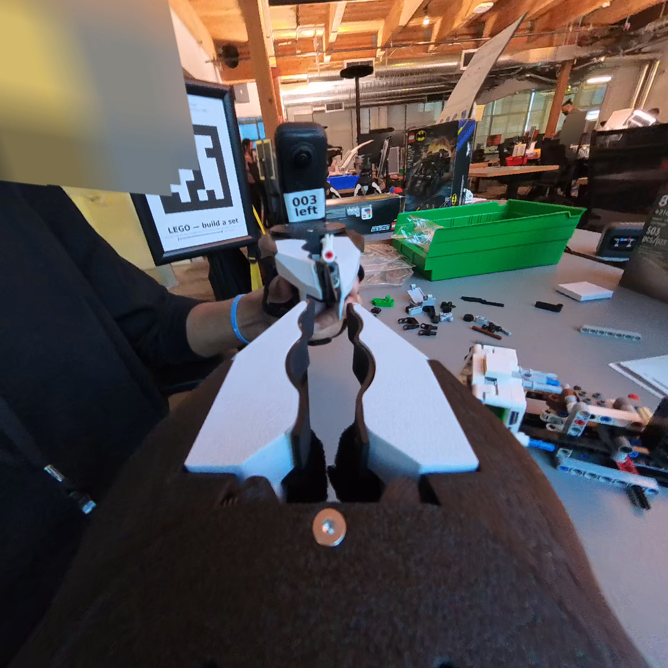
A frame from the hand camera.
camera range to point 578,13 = 4.637 meters
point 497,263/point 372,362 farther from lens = point 497,263
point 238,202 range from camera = 0.647 meters
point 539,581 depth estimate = 0.043 meters
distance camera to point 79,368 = 0.265 meters
